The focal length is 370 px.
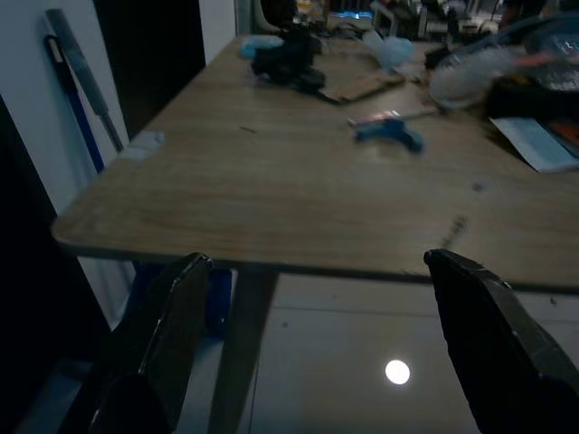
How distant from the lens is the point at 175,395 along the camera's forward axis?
0.077 m

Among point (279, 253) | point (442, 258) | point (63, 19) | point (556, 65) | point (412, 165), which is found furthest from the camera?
point (63, 19)

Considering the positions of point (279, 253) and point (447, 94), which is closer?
point (279, 253)

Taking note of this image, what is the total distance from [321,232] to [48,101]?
2.308 feet

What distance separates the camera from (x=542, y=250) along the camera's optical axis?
247mm

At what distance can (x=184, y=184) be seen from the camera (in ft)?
0.989

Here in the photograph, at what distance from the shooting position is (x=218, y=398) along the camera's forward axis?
0.489 meters

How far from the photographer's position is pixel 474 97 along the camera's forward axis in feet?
1.494

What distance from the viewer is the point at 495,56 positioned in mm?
456

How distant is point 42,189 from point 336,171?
2.053 ft

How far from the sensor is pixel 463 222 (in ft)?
0.884

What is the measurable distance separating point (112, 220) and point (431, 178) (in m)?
0.257

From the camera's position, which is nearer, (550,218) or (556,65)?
(550,218)

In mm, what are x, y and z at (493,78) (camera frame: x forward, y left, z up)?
(443, -238, 165)

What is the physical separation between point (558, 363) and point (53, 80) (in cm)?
88.0

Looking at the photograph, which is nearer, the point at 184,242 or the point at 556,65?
the point at 184,242

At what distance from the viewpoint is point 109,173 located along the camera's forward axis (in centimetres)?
32.2

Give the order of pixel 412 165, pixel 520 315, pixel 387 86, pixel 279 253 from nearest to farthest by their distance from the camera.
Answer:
pixel 520 315 → pixel 279 253 → pixel 412 165 → pixel 387 86

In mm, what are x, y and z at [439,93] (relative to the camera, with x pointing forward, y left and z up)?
(474, -185, 157)

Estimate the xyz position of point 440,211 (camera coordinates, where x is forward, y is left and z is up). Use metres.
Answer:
(0.281, -0.110, 0.004)

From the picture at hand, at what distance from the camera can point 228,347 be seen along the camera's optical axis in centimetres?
44.4

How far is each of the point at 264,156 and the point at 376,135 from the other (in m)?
0.125

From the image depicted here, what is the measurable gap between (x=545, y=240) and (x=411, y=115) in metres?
0.223
